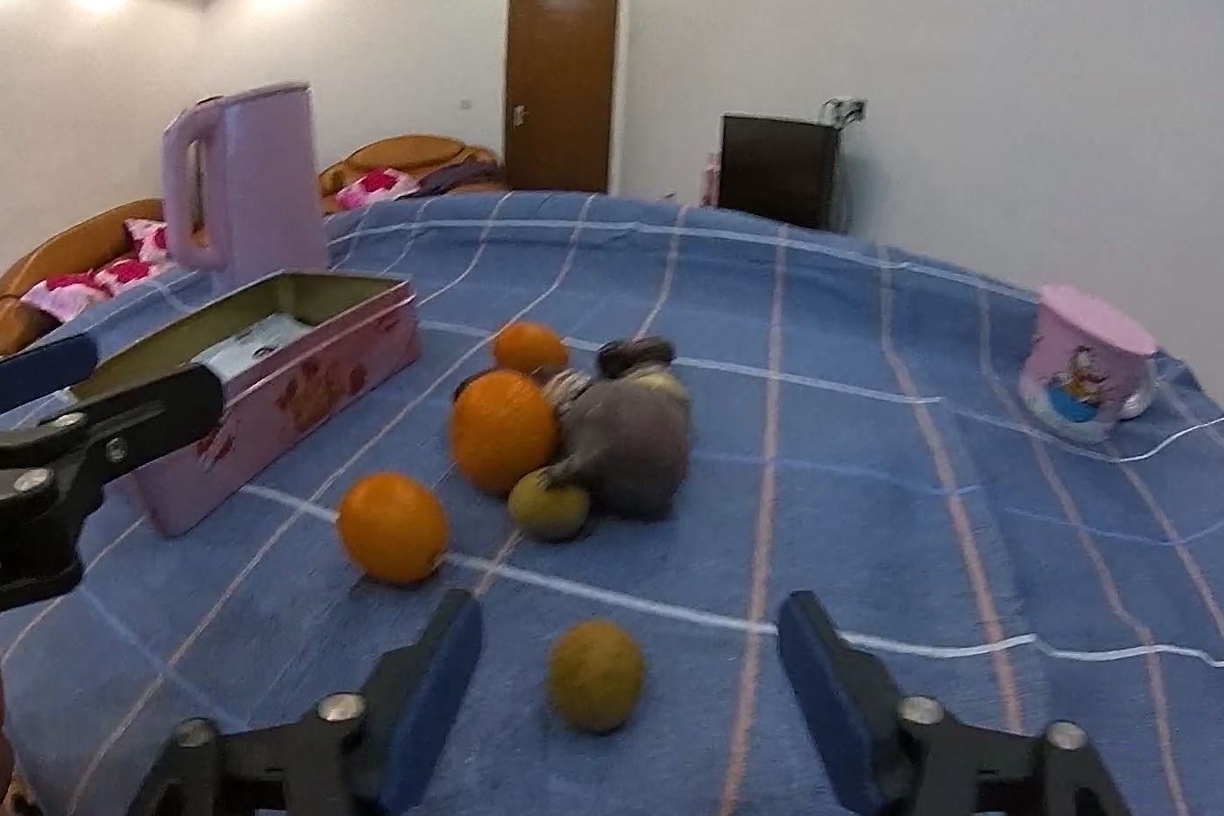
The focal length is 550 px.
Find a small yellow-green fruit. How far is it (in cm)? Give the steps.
Position in the image: (548, 504)
Edges: (512, 488), (581, 527)
Size in the image = sqrt((581 - 512)**2 + (527 - 488)**2) = 79 px
True size ~ 2.8 cm
Depth = focal length * true size / size in the image = 550 * 2.8 / 79 = 19.5 cm
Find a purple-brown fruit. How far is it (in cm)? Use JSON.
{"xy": [639, 438], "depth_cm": 18.4}
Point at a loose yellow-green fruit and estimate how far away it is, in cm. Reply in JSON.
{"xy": [596, 675], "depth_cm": 12.5}
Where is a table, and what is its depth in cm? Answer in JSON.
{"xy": [975, 467], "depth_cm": 23.7}
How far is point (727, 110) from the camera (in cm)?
216.1
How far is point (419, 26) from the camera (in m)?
2.952
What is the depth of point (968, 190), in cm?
101.9
